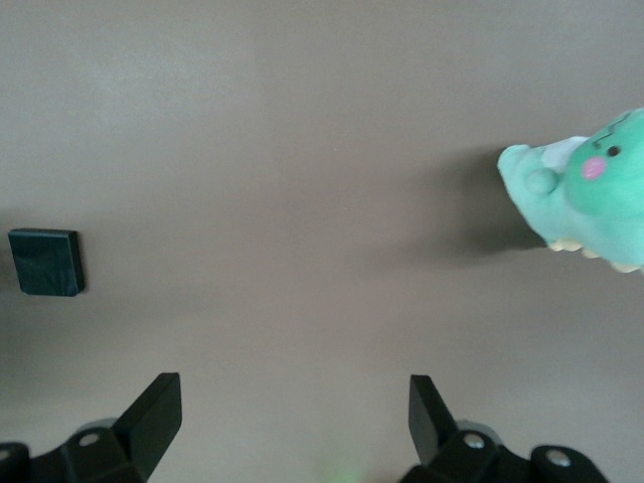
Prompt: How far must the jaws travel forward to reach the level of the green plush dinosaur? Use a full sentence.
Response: The forward offset of the green plush dinosaur from the gripper's fingertips along the gripper's pointing direction is 16.5 cm.

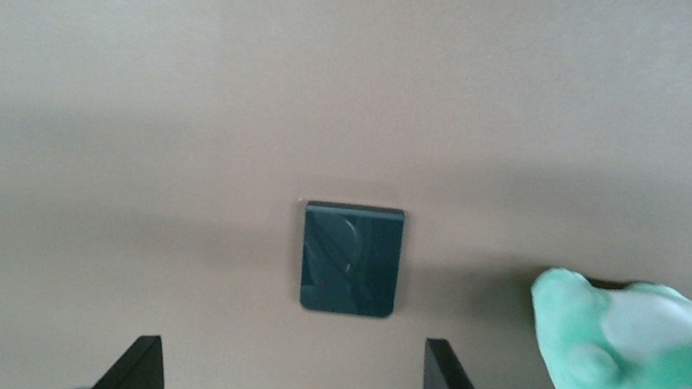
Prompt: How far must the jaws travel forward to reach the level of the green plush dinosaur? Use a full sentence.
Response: The forward offset of the green plush dinosaur from the gripper's fingertips along the gripper's pointing direction is 7.2 cm.

